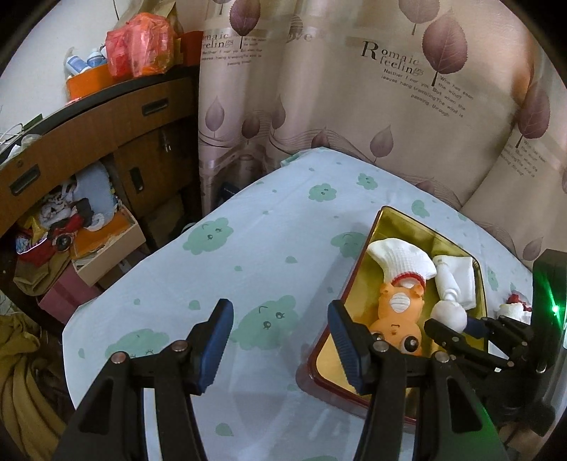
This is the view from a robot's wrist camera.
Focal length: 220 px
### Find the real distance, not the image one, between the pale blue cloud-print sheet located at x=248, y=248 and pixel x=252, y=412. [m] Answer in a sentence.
They're about 0.171 m apart.

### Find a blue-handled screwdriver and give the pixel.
There isn't a blue-handled screwdriver in this view.

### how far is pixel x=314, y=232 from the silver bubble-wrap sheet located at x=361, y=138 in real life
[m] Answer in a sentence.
The camera can't see the silver bubble-wrap sheet from here.

